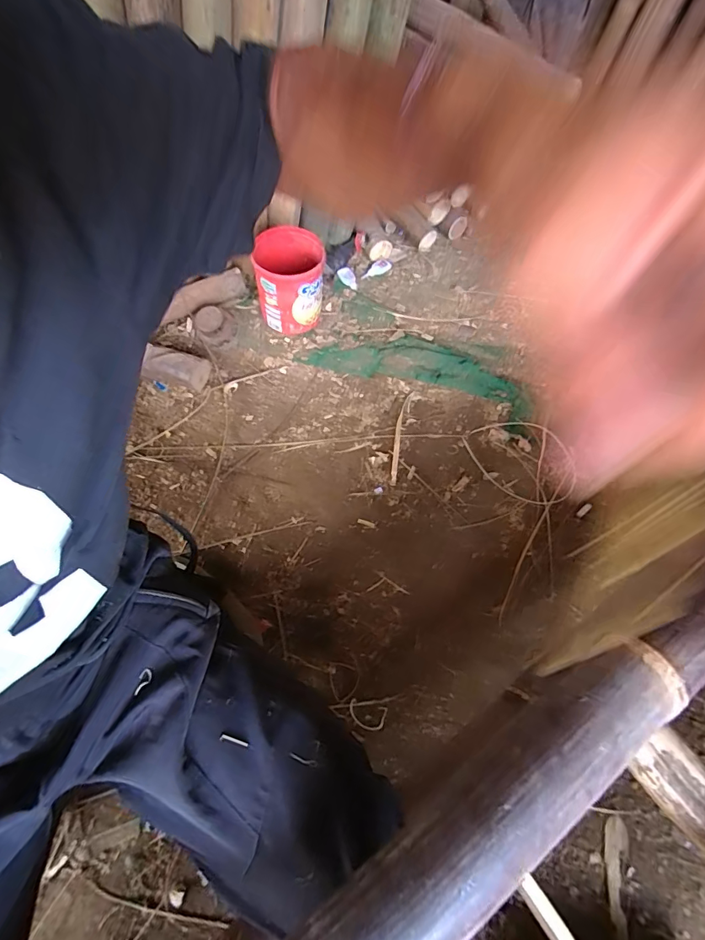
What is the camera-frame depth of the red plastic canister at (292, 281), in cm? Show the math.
Edge pixels: (288, 225), (288, 336)
Actual size parallel to the image plane ≈ 23.3 cm
Size in the image = 336 - 225 = 111 px
Focal length ≈ 440 px
Depth = focal length · actual size / size in the image = 440 · 23.3 / 111 = 92.4 cm
